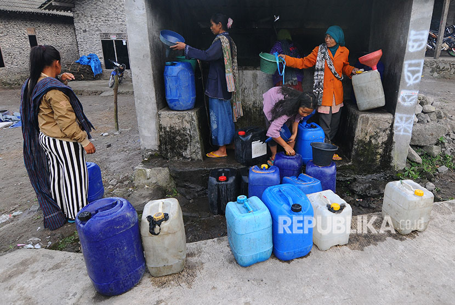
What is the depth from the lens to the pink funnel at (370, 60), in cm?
371.9
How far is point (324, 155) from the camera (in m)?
3.316
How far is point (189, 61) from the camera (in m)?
4.141
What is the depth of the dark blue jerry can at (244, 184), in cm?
355.9
